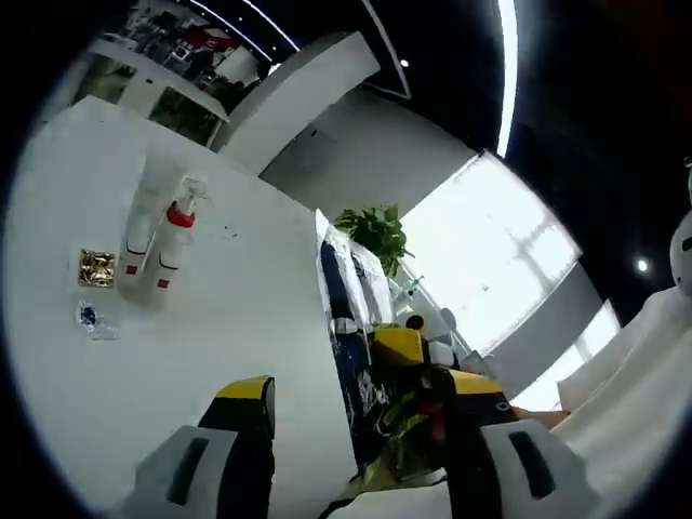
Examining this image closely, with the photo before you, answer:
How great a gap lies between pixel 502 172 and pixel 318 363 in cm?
276.6

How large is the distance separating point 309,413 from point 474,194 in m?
2.568

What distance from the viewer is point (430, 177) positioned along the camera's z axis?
2.356 metres

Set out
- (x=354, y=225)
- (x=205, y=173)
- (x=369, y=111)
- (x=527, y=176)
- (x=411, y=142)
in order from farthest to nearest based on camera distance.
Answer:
(x=369, y=111), (x=411, y=142), (x=527, y=176), (x=354, y=225), (x=205, y=173)

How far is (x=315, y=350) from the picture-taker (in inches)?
18.54

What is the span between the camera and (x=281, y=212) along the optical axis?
944 mm

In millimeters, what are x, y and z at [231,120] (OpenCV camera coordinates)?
(-1458, -1800, 1926)

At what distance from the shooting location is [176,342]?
0.222m

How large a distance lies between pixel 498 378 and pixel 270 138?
3649 mm

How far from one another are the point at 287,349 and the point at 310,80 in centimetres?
270.5

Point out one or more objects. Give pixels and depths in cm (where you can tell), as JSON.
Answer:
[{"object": "dark printed panel", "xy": [351, 324]}, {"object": "red collar", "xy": [180, 216], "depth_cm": 20.6}, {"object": "white tube-shaped bottle", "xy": [138, 233]}]

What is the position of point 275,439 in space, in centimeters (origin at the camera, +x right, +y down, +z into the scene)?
(-11.0, 22.4, 23.6)

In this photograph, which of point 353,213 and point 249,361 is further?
point 353,213

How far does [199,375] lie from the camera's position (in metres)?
0.220

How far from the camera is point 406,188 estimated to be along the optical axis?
96.19 inches

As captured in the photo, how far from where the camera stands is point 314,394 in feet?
1.210

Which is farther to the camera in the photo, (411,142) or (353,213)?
(411,142)

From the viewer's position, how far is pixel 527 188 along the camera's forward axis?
1942 mm
